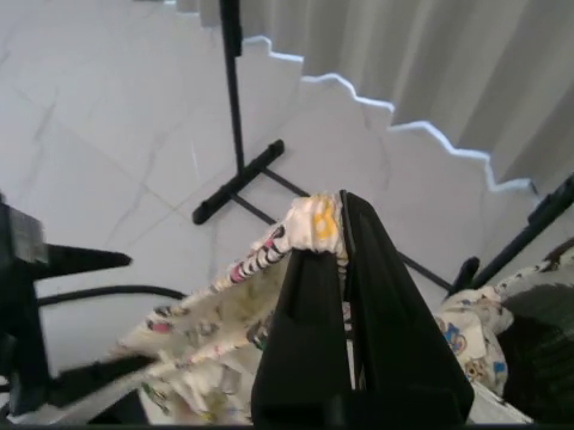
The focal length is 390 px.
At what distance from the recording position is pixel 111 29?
65.80 inches

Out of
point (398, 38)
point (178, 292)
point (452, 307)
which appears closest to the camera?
point (452, 307)

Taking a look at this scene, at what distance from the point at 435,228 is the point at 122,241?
0.926m

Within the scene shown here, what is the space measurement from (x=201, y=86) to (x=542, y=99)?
1150mm

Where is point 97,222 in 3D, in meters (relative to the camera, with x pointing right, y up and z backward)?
(-0.545, -0.022, -1.129)

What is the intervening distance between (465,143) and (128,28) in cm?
146.5

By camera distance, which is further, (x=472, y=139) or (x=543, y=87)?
(x=472, y=139)

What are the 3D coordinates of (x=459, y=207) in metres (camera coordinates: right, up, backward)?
(0.561, 0.025, -1.228)

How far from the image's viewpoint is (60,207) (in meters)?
1.149

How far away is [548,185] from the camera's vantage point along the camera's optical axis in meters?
1.201

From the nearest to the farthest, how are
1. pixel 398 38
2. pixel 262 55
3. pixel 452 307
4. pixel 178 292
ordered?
pixel 452 307 → pixel 178 292 → pixel 398 38 → pixel 262 55

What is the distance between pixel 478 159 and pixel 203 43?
120.2 cm

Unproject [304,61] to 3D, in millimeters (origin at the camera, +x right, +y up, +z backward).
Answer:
(68, 602, -1507)

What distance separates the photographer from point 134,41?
163.2cm

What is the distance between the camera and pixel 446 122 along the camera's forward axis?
52.36 inches

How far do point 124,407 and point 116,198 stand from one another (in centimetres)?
70.1

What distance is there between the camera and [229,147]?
1325mm

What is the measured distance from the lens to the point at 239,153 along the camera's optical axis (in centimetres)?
112.4

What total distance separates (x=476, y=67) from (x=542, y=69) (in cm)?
17.7

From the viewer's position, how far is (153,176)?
123.9 centimetres

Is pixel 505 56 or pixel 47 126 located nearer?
pixel 505 56

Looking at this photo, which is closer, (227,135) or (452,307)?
(452,307)

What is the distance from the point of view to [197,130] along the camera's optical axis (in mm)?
1361
